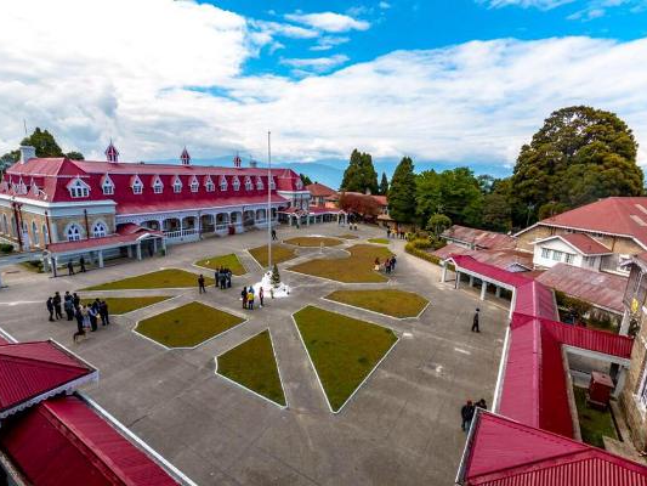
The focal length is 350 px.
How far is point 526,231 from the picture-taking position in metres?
36.5

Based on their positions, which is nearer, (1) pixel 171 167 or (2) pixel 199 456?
(2) pixel 199 456

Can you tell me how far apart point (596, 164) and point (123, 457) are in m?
53.2

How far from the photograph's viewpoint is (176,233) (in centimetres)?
4125

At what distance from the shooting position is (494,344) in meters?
20.0

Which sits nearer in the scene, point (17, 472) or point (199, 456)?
point (17, 472)

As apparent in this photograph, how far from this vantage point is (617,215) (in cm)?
3086

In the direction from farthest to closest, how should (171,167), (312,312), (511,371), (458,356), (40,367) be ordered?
1. (171,167)
2. (312,312)
3. (458,356)
4. (511,371)
5. (40,367)

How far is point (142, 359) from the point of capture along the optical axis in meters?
16.5

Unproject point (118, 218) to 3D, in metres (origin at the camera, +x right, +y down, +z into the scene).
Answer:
(-21.35, -2.59, 35.62)

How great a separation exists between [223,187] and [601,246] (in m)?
44.2

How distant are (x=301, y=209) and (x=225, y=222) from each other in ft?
47.8

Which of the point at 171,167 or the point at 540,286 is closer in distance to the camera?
the point at 540,286

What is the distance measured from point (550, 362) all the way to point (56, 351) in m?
17.6

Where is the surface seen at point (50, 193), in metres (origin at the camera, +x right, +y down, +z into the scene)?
(-24.69, -4.44, 30.79)

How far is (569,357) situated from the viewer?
1942 centimetres

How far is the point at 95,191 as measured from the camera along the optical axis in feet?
114

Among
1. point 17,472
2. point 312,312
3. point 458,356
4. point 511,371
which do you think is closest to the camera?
point 17,472

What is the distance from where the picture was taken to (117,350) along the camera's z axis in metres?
17.2

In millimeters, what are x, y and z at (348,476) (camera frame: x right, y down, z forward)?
(781, 7270, 10861)

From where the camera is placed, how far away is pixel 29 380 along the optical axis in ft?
28.1

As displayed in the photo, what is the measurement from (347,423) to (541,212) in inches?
1639

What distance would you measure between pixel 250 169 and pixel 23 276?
38.2m
